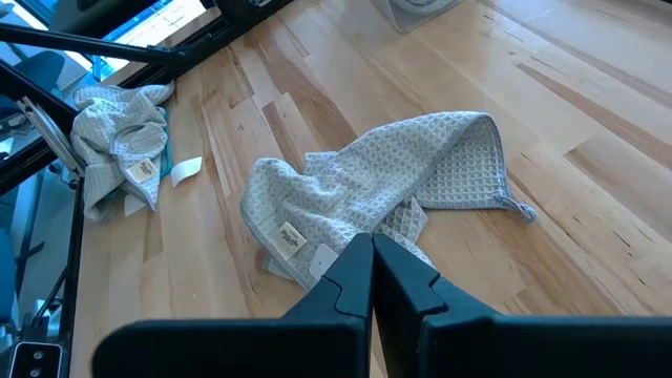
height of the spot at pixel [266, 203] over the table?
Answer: 68 mm.
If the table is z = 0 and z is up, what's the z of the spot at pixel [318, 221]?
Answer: 54 mm.
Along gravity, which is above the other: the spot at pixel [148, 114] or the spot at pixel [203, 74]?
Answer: The spot at pixel [148, 114].
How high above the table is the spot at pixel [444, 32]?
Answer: 0 mm.
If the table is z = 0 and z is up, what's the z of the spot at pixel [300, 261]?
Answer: 39 mm.
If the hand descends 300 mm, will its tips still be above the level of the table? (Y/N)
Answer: N.
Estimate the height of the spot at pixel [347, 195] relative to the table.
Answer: 38 mm.
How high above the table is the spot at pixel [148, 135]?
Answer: 33 mm.
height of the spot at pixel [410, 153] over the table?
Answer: 26 mm.
